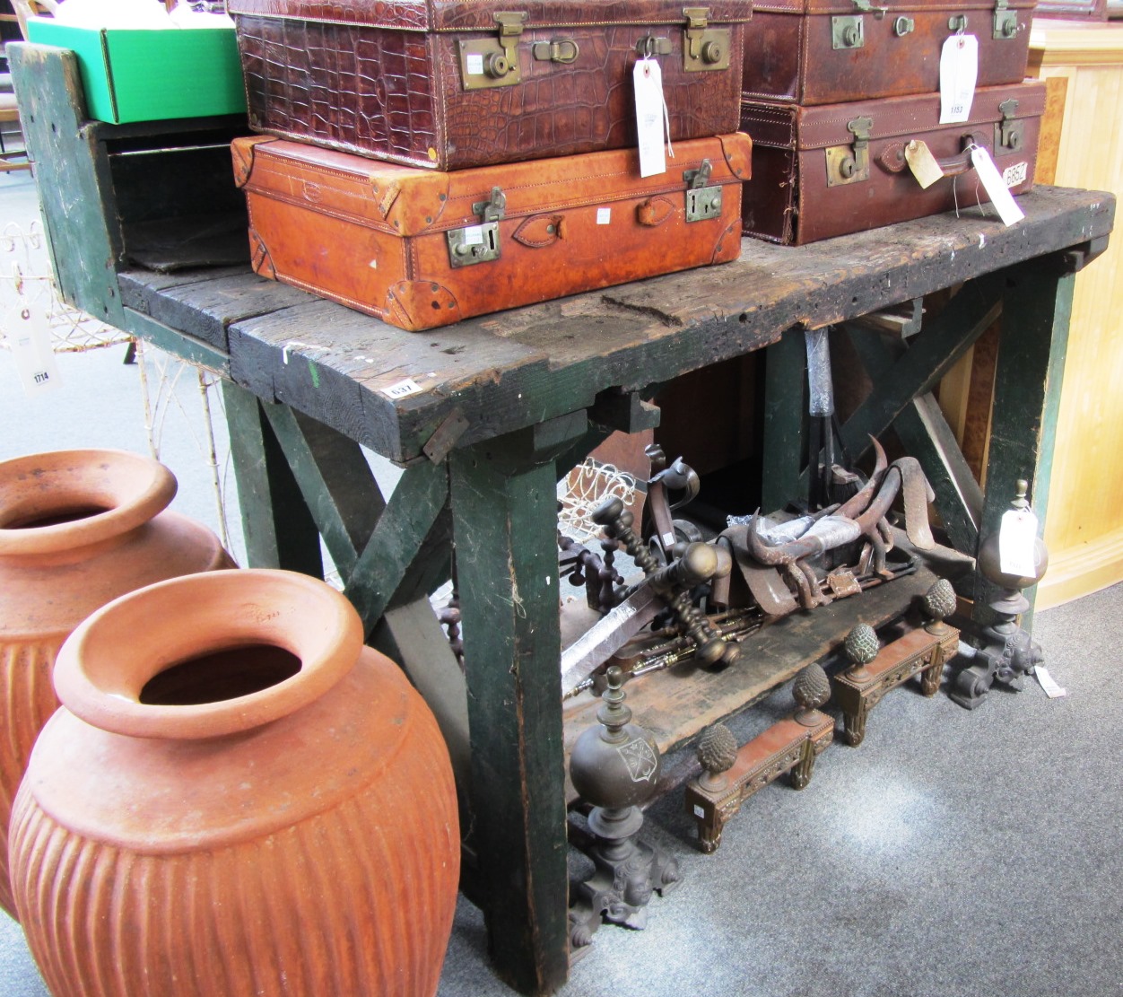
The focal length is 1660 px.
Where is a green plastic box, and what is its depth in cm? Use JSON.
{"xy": [152, 70], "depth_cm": 183.1}
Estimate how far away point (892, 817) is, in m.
2.272
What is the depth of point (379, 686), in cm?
169.3
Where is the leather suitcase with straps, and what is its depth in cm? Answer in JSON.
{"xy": [484, 227], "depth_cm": 169.8}
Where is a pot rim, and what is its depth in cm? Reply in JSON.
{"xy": [206, 630], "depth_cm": 171.2}
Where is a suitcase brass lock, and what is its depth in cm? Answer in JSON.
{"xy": [478, 234], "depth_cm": 169.7}
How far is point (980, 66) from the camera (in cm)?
216.7
